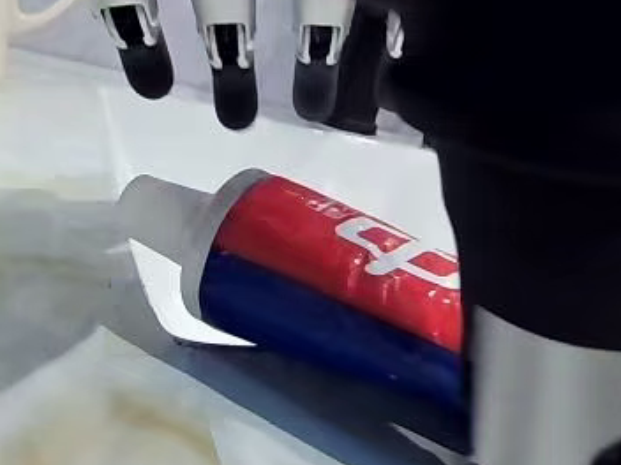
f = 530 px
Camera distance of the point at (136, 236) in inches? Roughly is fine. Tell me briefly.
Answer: About 6 inches.
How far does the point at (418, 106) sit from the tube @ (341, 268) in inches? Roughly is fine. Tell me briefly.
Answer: Estimated: 3 inches.
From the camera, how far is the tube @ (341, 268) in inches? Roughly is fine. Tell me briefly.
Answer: It's about 5 inches away.
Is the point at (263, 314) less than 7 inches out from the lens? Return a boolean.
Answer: true
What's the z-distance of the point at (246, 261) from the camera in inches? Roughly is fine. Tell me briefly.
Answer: Depth: 5 inches.
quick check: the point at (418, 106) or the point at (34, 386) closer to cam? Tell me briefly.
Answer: I'd say the point at (418, 106).
